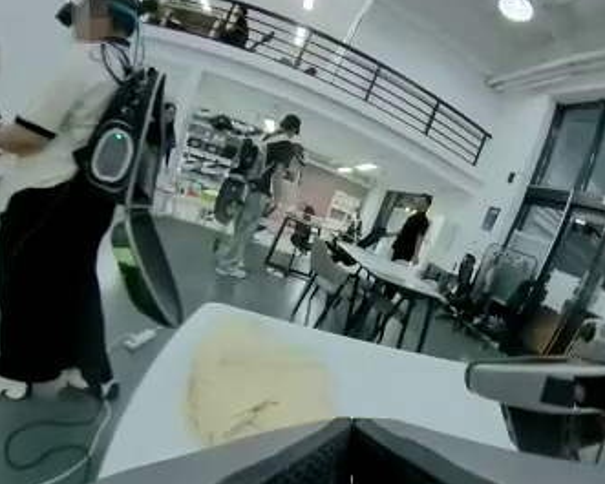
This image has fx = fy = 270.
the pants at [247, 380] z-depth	36.6 cm
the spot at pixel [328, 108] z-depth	451.1 cm
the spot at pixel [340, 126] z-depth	483.4 cm
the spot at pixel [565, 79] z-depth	320.0 cm
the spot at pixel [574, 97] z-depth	323.7 cm
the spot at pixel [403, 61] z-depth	464.0 cm
